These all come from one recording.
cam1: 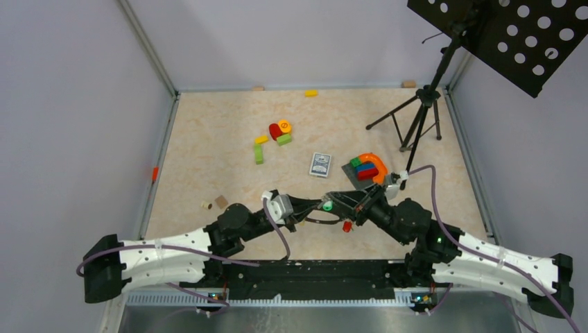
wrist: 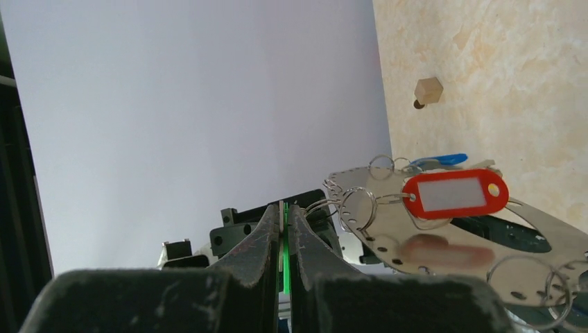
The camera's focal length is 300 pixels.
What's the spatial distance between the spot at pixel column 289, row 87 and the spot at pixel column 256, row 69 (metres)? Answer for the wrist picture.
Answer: 0.095 m
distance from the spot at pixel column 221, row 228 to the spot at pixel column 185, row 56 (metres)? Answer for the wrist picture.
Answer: 0.664 m
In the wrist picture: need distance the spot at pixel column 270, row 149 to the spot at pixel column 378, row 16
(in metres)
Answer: 0.410 m
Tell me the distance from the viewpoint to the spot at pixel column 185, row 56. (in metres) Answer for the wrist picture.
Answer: 0.769 m
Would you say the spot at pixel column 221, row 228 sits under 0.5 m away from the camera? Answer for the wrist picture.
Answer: yes
